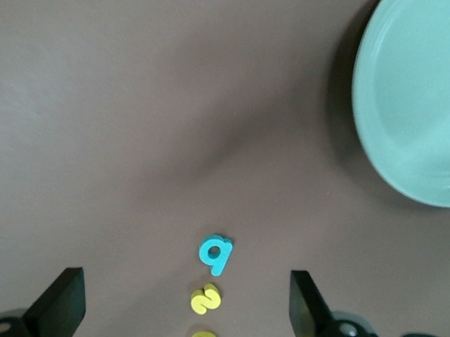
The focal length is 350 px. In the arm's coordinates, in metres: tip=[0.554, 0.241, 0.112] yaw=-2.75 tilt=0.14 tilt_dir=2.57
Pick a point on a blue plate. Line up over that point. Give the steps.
Blue plate: at (428, 75)
Spot straight below the gripper: (186, 193)
Gap right in the picture ≈ 0.186 m
Gap up in the picture ≈ 0.088 m
Picture right, in the arm's axes = (cos(yaw), sin(yaw)) = (cos(-2.75), sin(-2.75)) = (-0.924, -0.382)
Picture up, in the arm's axes = (-sin(yaw), cos(yaw)) = (0.382, -0.924)
Move = gap right × picture right + gap up × picture up = 0.186 × (-0.924, -0.382) + 0.088 × (0.382, -0.924) = (-0.138, -0.152) m
Target = tip + move = (0.554, 0.241) + (-0.138, -0.152) = (0.416, 0.089) m
Length of the move = √((-0.138)² + (-0.152)²) = 0.205 m
Already lined up (within 0.02 m)? 0.205 ≥ 0.02, so no
